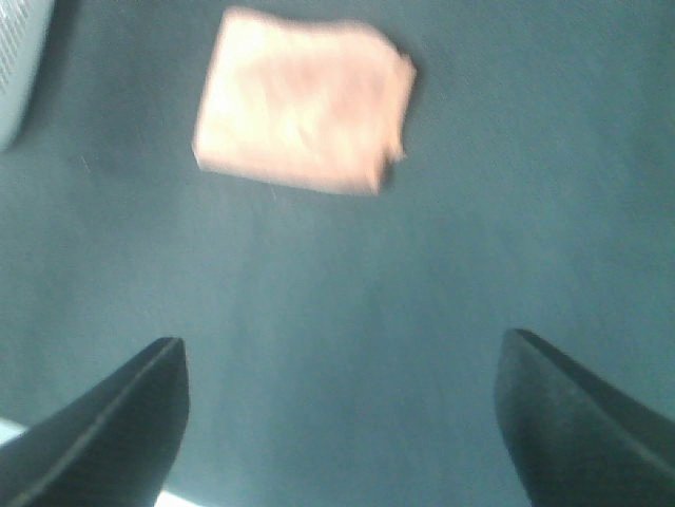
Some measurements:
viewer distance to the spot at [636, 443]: 7.3cm
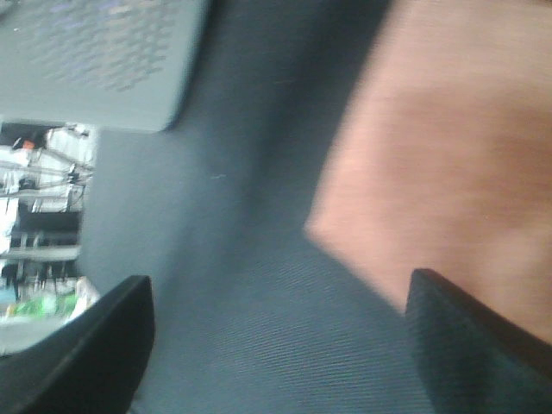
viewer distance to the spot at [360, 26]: 21.4cm
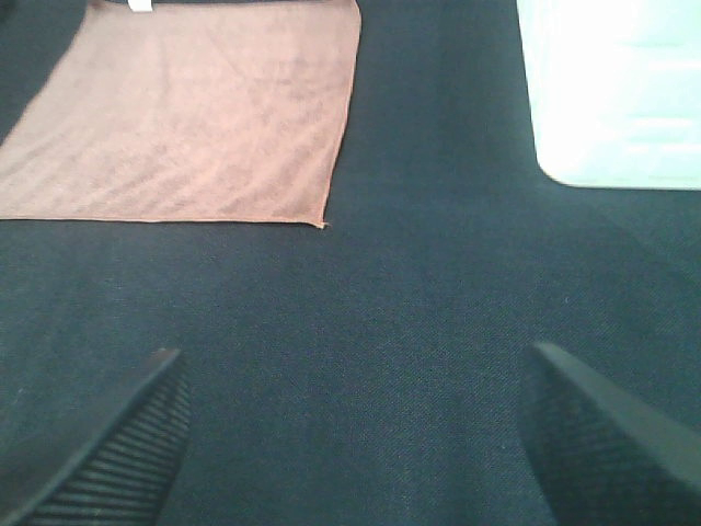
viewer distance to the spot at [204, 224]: 46.2cm
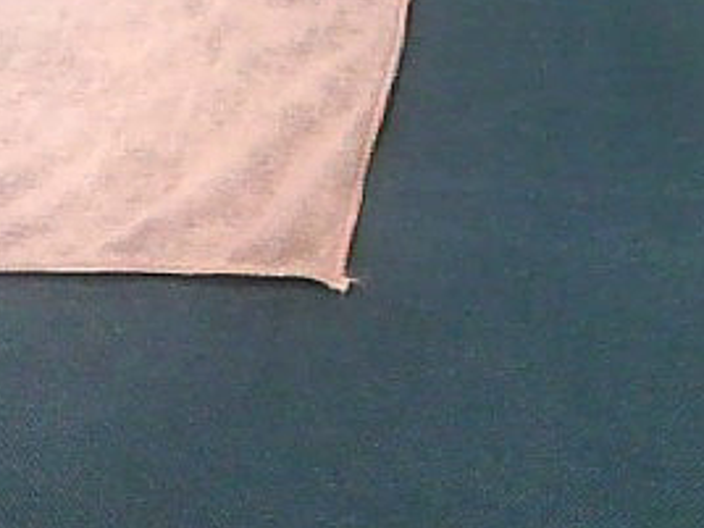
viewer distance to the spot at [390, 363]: 44.3cm
